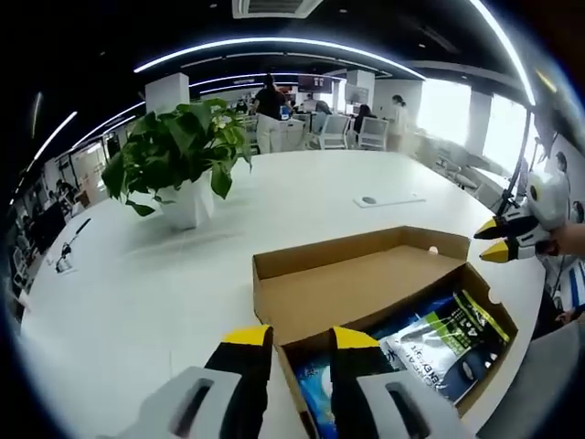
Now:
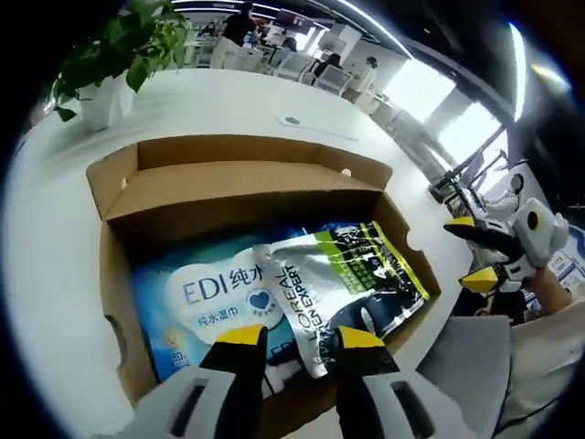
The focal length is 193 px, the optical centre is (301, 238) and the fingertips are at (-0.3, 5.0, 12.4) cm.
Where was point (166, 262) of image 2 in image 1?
[319, 361]
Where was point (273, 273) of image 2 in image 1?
[403, 354]
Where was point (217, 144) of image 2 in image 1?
[325, 250]
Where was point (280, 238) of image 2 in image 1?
[402, 326]
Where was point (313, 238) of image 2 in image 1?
[425, 321]
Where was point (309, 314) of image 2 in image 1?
[430, 376]
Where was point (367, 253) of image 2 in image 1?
[462, 319]
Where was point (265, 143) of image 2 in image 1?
[362, 240]
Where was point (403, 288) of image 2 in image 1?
[489, 337]
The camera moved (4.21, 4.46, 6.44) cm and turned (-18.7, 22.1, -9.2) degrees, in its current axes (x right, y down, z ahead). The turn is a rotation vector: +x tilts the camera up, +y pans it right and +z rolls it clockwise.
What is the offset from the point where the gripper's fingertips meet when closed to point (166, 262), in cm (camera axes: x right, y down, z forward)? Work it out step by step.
Match in image 1: (319, 361)
Lens distortion: too large to triangulate
Depth by eye: about 13.3 cm
Right of the camera: about -11.3 cm
Down from the camera: about 2.0 cm
From the fingertips = (right, down, depth) - fingertips = (-11.3, 2.0, 13.3) - (-0.3, 5.0, 12.4) = (-11.0, -3.0, 0.9) cm
Between the fingers? no
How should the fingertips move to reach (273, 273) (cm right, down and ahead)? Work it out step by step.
Match in image 1: (403, 354)
Lens distortion: too large to triangulate
Depth by eye: about 15.3 cm
Right of the camera = (x - centre x) * depth / focal length = (273 - 301) * 15.3 / 193 = -2.2 cm
Down from the camera = (y - centre y) * depth / focal length = (273 - 238) * 15.3 / 193 = 2.8 cm
From the fingertips = (right, down, depth) - fingertips = (-2.2, 2.8, 15.3) - (-0.3, 5.0, 12.4) = (-1.9, -2.2, 2.9) cm
Between the fingers? no
